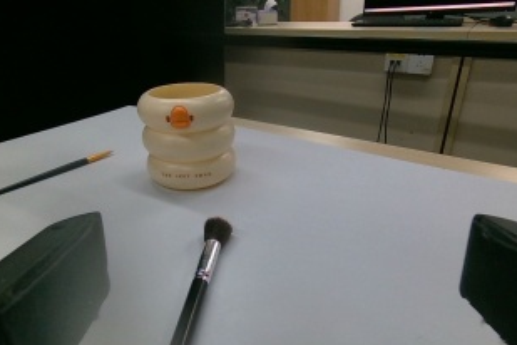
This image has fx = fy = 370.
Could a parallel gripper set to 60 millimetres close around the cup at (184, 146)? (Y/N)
N.
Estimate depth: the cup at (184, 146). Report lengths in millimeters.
365 millimetres.
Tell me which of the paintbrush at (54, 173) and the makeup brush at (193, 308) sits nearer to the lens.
The makeup brush.
